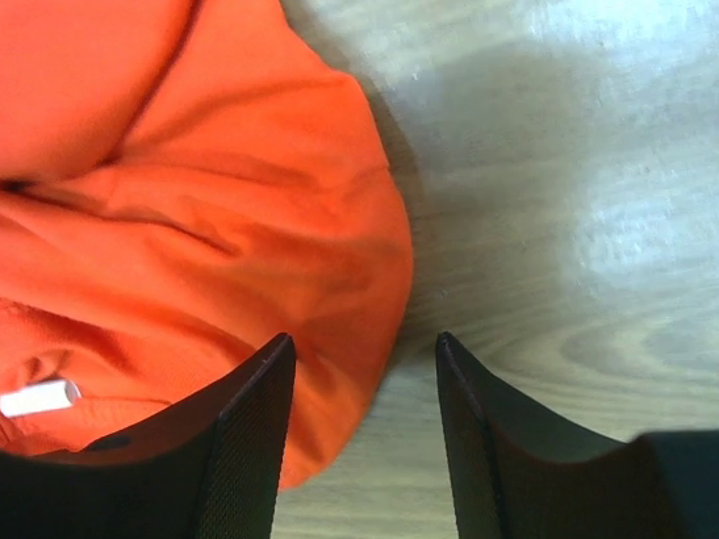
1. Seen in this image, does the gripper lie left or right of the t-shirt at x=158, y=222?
right
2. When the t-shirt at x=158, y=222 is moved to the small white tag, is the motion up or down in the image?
down
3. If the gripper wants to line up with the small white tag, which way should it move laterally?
left
